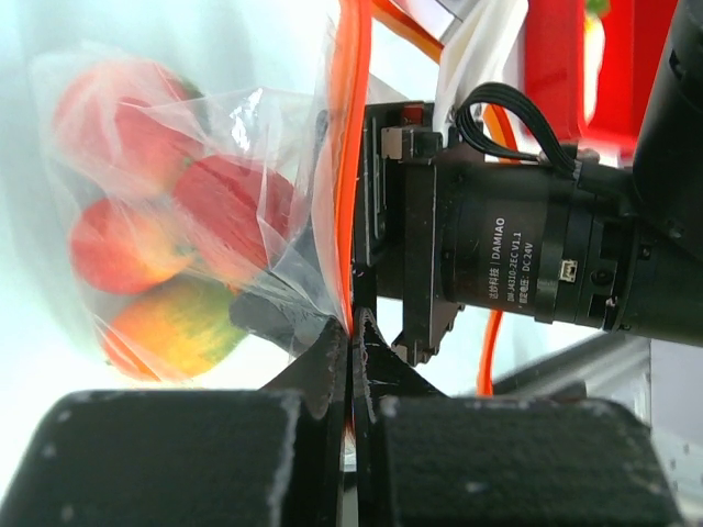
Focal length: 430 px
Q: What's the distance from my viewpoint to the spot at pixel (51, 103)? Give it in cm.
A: Approximately 25.6 cm
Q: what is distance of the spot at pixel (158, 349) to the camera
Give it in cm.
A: Approximately 27.3 cm
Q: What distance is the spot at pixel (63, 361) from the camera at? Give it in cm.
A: Approximately 26.5 cm
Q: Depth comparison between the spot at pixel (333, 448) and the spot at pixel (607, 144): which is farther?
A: The spot at pixel (607, 144)
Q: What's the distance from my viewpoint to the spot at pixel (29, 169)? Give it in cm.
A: Approximately 25.2 cm
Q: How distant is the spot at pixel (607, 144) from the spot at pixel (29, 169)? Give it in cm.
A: Approximately 55.8 cm
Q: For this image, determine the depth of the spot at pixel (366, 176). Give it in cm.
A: Approximately 13.3 cm
